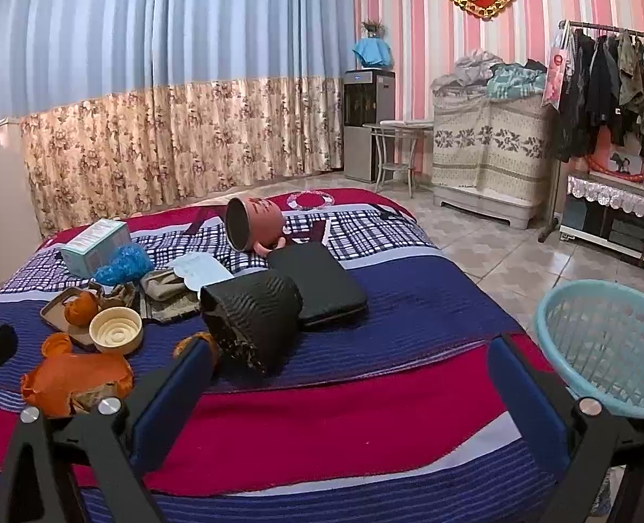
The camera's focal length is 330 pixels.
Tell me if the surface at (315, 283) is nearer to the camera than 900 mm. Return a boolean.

True

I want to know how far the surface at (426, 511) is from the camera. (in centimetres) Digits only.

15.2

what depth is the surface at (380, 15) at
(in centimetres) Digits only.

245.0

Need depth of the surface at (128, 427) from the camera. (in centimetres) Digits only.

6.3

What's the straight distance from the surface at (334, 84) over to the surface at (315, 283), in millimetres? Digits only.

2958

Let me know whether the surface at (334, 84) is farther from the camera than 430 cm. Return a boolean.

False

